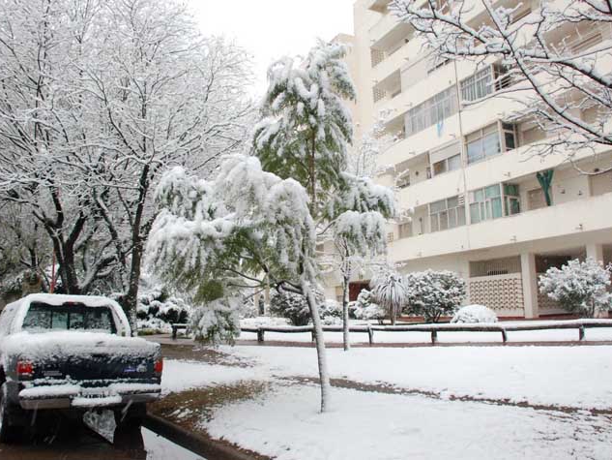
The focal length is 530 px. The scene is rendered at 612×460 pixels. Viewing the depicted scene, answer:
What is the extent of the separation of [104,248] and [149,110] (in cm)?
668

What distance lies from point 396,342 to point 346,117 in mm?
10773

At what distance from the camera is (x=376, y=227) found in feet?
22.6

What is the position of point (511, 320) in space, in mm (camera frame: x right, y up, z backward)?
(9163, -3999, -23492)

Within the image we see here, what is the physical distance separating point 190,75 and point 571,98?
1551 centimetres

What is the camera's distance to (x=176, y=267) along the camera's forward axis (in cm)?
665

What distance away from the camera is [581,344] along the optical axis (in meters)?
12.2

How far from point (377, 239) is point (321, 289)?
96.8 inches

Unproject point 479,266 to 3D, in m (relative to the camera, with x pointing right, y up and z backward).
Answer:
(8.86, -1.88, -27.06)

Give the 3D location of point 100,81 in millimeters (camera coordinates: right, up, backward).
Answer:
(-4664, 3353, -12192)

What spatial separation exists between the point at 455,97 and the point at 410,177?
6352 mm

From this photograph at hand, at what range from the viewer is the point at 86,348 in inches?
254

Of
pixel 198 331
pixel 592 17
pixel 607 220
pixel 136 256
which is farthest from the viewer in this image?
pixel 607 220

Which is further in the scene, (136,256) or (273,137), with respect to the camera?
(136,256)

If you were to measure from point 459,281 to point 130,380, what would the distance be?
56.2ft

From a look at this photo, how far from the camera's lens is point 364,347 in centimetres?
1526

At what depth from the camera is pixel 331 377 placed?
10.4m

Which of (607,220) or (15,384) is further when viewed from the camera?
(607,220)

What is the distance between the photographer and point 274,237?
20.8 feet

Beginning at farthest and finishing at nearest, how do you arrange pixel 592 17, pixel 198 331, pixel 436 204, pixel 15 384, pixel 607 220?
1. pixel 436 204
2. pixel 607 220
3. pixel 198 331
4. pixel 15 384
5. pixel 592 17

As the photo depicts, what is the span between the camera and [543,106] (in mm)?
6189

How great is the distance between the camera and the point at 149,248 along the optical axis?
6476mm

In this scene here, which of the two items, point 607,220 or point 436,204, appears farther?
point 436,204
